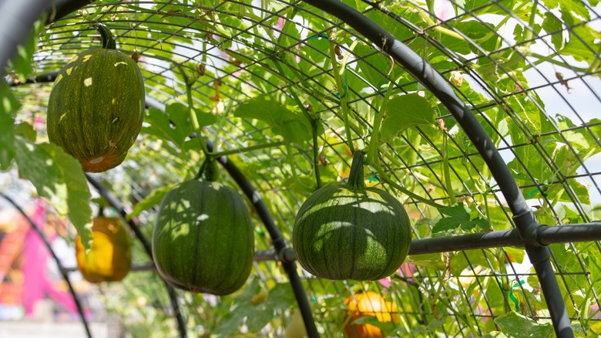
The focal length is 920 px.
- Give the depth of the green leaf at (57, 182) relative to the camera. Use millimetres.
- Estimated at 1291 millimetres.
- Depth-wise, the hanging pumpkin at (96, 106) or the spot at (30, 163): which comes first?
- The spot at (30, 163), it seems.
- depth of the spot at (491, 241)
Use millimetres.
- I'd say 1592 millimetres.
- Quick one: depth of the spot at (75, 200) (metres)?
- Estimated at 1.360 metres.
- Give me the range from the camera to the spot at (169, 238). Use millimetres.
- I'd say 1932 millimetres.
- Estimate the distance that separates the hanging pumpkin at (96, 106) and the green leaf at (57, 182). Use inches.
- Approximately 15.6 inches.
